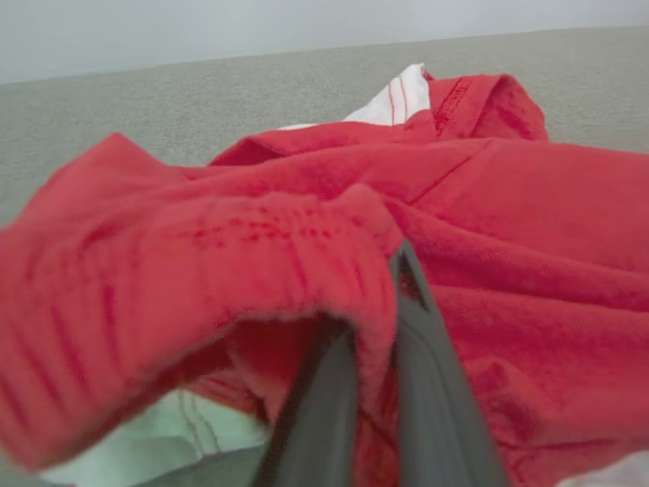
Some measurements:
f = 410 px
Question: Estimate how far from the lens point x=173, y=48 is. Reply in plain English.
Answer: From the lens, point x=173, y=48 is about 45.9 centimetres away.

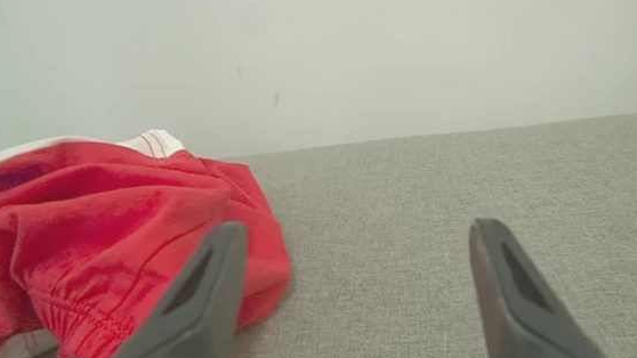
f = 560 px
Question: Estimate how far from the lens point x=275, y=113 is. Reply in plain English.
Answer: From the lens, point x=275, y=113 is about 64.5 centimetres away.

